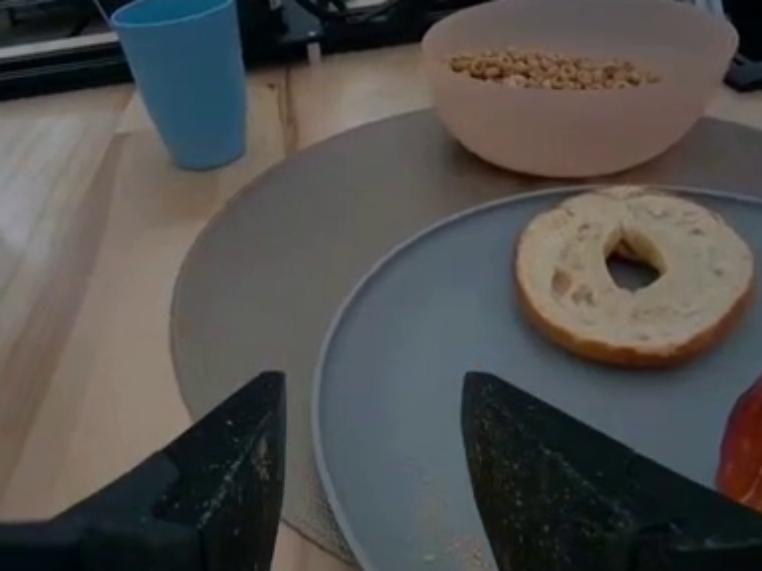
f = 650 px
**Which side of the photo, top or bottom, should a crop start from so that the light blue cup at pixel (178, 26) disappears before the bagel at pixel (647, 327)?**
Top.

**If pixel size alone were used to judge real size, would that method underestimate or overestimate the light blue cup at pixel (178, 26) relative to the bagel at pixel (647, 327)?**
Underestimate.

**Which direction should the bagel at pixel (647, 327) be nudged, left or right, to bring it sideways toward the light blue cup at pixel (178, 26) in the picture?**
Left.

**Would the centre of the photo get closer to the bagel at pixel (647, 327) if the bagel at pixel (647, 327) were nudged slightly leftward?**
Yes.

**Ranked by vertical place in the image, with rank 1 nearest the top edge, which of the bagel at pixel (647, 327) or the light blue cup at pixel (178, 26) has the higher-numbered rank?**
The bagel.

**For a narrow frame that holds only half the photo, right or left, which half should go in so the light blue cup at pixel (178, 26) is included?**
Left.

